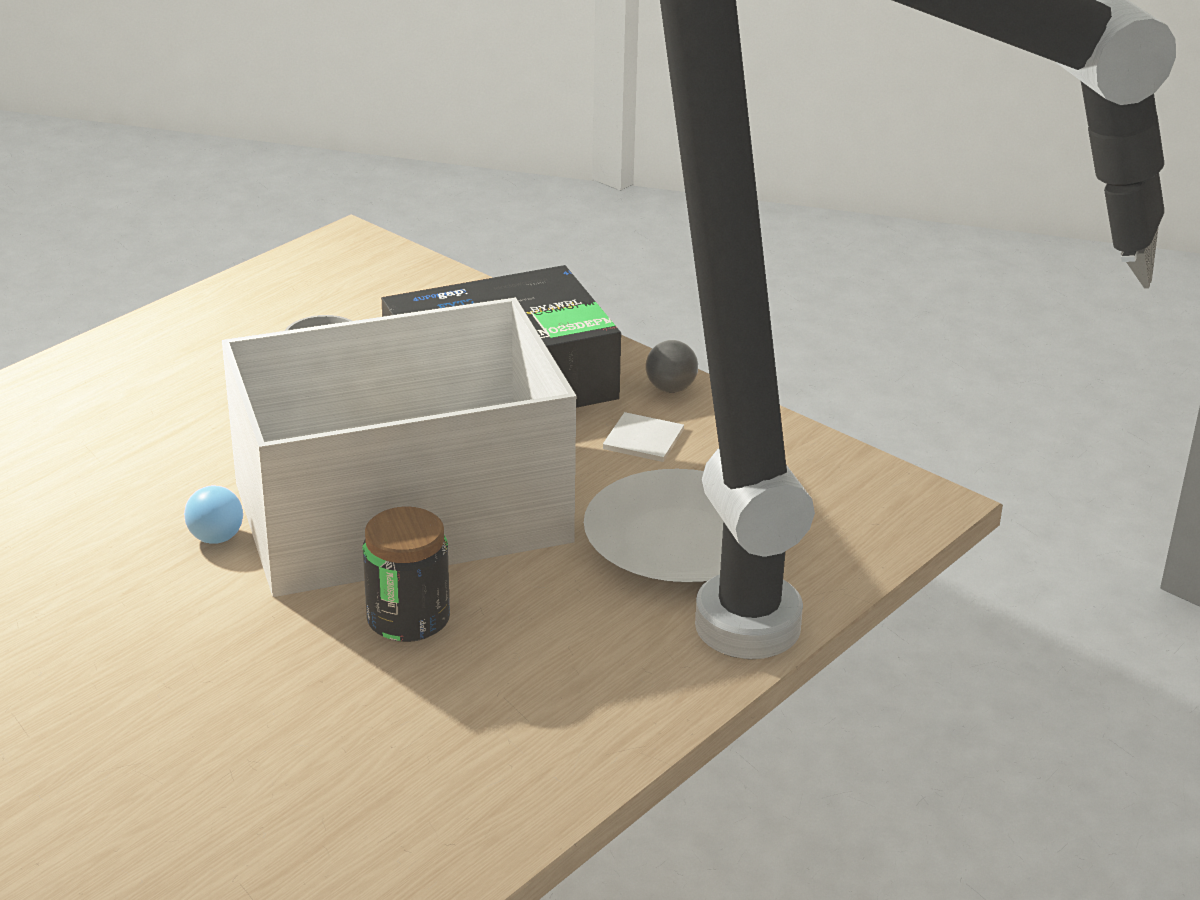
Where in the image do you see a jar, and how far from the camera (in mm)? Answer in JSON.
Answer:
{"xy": [406, 574], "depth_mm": 1760}

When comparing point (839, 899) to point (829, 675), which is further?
point (829, 675)

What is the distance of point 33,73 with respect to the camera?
15.474 ft

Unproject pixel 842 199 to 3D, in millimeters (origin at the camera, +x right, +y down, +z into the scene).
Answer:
(542, -560, 4399)

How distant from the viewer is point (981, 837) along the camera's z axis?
276.1 cm

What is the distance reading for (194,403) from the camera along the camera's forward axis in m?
2.149

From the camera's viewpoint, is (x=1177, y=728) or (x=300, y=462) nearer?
(x=300, y=462)

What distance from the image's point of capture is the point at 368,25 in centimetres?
444.3

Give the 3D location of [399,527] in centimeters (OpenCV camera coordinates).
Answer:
(-18.1, 7.0, 177.9)

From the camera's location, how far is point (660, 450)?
6.807 feet

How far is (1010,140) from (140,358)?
251.2 centimetres

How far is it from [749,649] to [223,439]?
0.645m

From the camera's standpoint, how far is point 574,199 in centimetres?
443.7

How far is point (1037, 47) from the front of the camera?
1.598 m

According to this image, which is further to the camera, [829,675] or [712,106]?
[829,675]

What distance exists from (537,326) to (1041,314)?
2.137 m

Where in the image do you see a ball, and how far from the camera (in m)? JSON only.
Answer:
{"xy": [213, 514], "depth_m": 1.897}

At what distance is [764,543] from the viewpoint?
1.731m

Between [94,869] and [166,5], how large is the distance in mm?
3322
